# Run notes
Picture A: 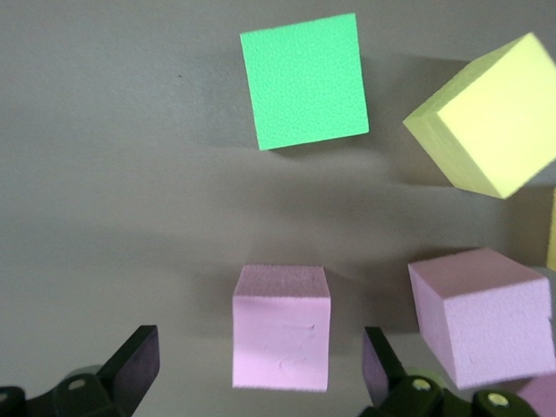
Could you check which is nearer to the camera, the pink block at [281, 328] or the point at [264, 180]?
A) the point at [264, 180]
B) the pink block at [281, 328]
B)
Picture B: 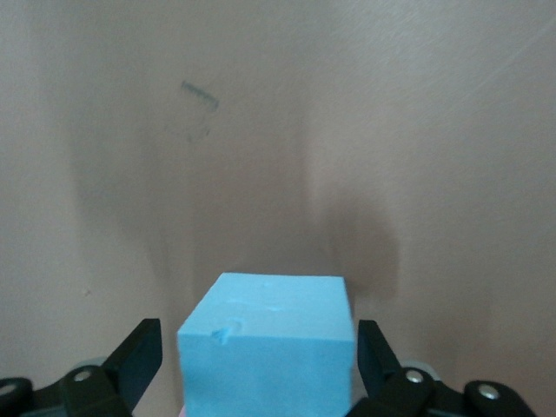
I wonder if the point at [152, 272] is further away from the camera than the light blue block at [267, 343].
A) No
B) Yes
B)
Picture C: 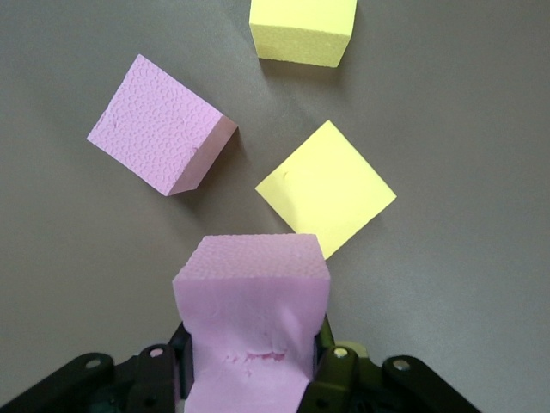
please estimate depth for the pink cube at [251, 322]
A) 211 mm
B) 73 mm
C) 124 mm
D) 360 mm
C)
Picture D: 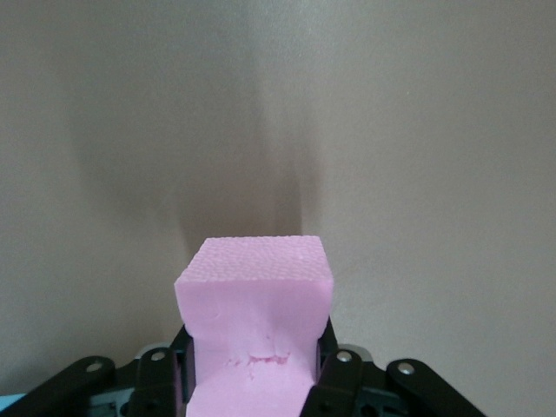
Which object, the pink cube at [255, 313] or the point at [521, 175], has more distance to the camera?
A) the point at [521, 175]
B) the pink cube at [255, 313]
A)
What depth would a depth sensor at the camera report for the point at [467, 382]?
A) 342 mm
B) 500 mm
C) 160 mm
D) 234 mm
D)
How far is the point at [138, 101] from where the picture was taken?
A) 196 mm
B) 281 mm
A)
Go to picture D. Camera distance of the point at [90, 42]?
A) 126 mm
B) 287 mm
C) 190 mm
C)
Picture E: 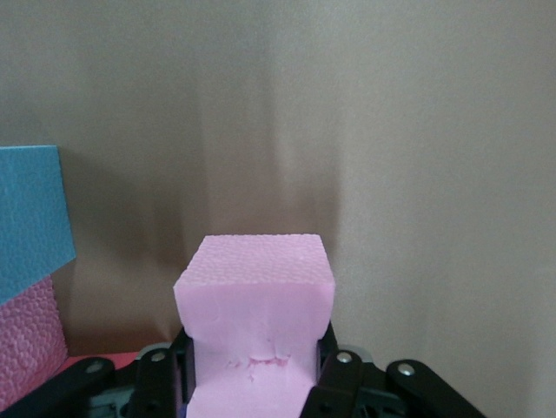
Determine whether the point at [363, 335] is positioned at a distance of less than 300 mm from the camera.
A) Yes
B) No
A)
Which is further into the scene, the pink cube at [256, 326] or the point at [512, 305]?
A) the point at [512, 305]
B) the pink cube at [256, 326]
A)
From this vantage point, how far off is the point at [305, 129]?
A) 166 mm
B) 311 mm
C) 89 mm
A)
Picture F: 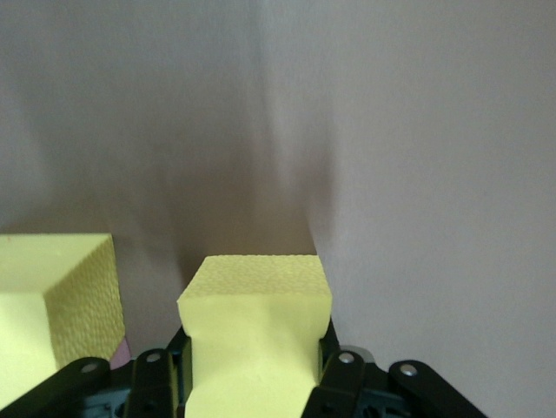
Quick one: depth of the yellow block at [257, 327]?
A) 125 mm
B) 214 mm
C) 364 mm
A)
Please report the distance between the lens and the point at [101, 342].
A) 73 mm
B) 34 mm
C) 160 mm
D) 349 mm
C)
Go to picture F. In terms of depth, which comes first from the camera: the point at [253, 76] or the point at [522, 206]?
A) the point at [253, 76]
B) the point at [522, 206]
A)
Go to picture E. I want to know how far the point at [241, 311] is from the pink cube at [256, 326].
8 mm
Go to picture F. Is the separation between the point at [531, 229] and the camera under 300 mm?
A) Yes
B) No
A)
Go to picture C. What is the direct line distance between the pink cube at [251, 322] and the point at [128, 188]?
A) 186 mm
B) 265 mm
A)
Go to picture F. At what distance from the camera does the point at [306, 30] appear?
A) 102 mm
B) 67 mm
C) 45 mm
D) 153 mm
D)
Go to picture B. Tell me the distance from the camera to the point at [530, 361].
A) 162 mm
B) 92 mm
A)
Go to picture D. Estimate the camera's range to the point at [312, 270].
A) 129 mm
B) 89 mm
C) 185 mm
A)
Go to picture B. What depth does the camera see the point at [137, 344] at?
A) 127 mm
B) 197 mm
A)
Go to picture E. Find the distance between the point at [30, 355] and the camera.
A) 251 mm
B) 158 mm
B)
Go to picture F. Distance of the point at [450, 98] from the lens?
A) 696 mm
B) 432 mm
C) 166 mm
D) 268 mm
C)
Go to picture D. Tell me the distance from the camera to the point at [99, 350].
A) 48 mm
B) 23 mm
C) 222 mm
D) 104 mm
C)
